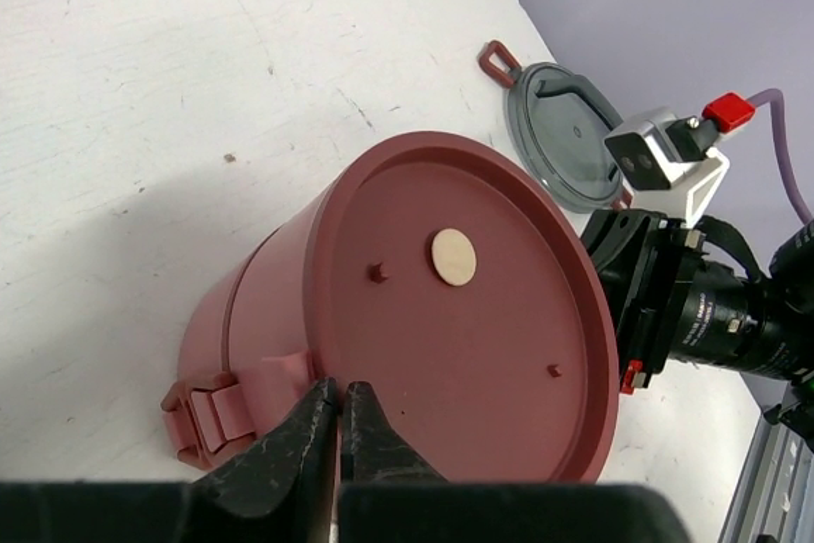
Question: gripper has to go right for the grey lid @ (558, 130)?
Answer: Yes.

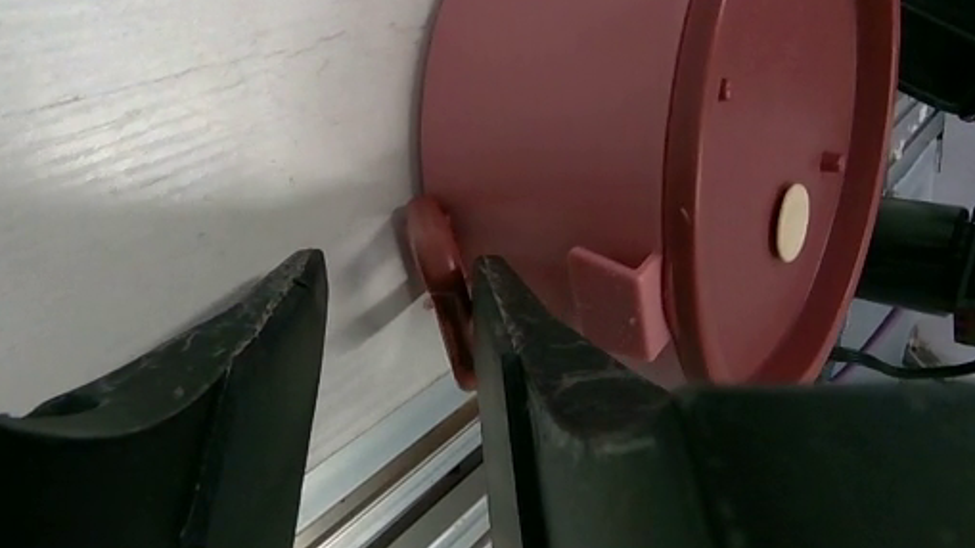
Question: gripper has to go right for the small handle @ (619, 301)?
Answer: Yes.

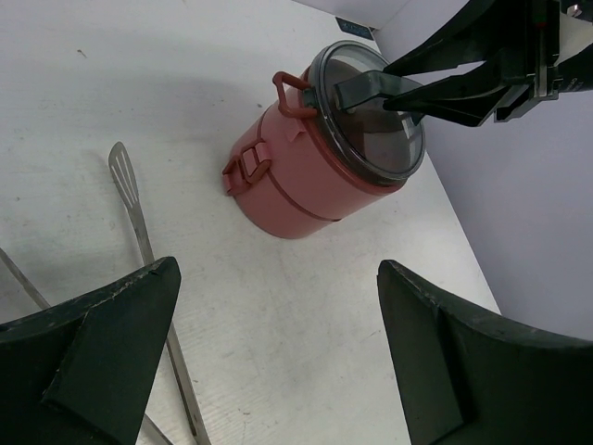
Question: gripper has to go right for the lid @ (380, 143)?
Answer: Yes.

